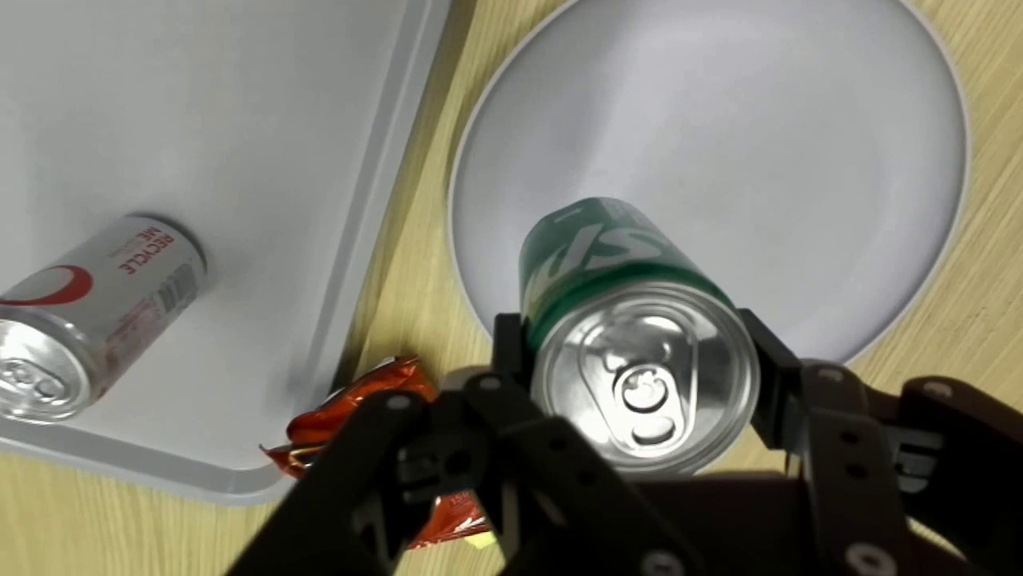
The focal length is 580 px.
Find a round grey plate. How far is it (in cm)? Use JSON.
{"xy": [762, 117], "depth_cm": 29.0}
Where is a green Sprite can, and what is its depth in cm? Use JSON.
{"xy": [637, 337], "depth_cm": 14.2}
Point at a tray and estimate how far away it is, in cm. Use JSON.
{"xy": [214, 114], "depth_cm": 29.1}
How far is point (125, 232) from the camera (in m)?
0.296
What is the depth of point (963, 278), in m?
0.338
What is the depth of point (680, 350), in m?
0.142
